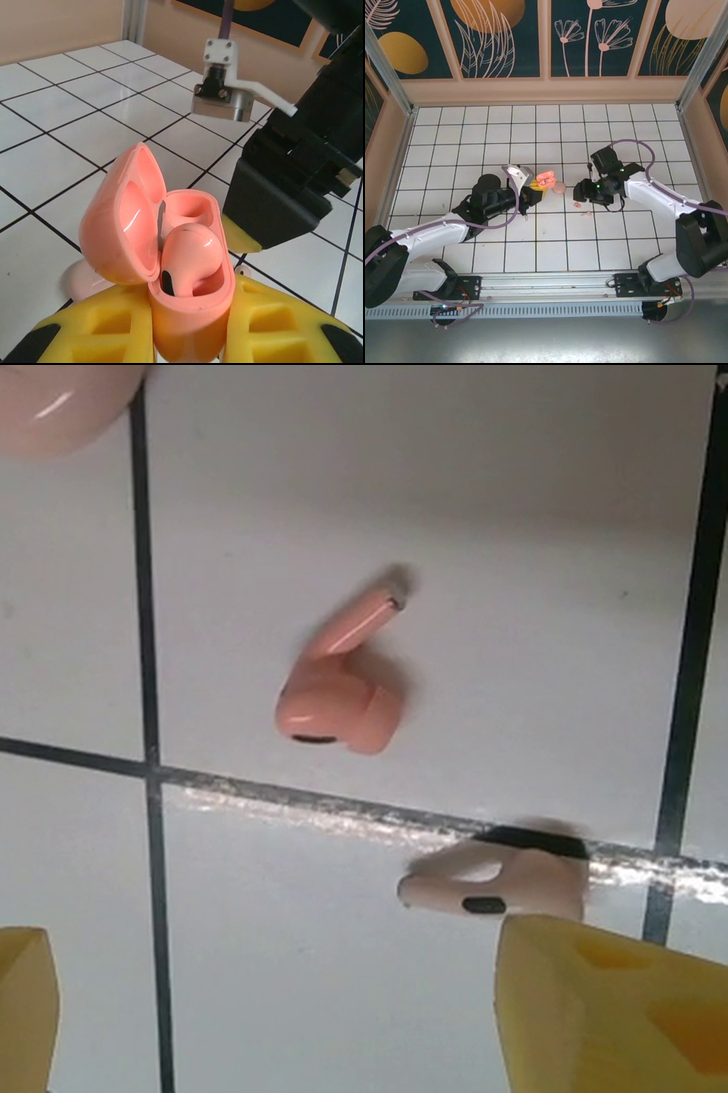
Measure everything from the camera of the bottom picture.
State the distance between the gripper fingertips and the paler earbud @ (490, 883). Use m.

0.068 meters

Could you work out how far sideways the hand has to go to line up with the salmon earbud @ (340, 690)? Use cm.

right by 1.3 centimeters

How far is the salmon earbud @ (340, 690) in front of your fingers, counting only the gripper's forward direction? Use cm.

6.1 centimeters

